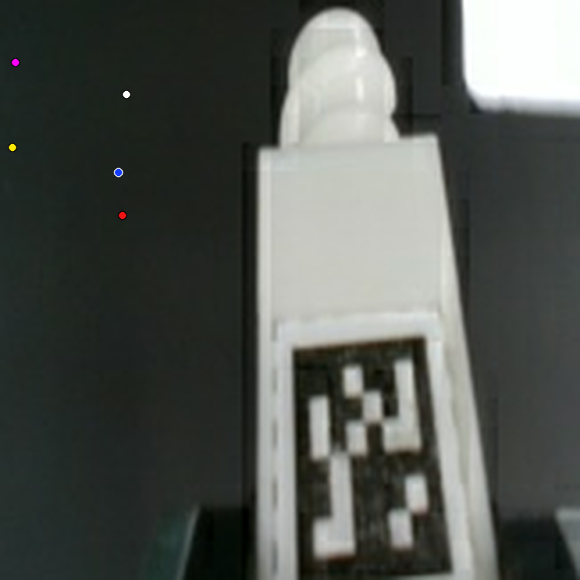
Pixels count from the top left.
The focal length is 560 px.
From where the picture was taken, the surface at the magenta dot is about 0.218 meters away.
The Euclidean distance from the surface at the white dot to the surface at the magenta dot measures 0.041 meters.
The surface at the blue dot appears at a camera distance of 0.213 meters.
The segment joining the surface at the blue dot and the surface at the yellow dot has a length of 0.038 meters.
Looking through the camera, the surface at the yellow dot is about 0.213 meters away.
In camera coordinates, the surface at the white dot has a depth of 0.217 meters.
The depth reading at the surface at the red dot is 0.211 meters.
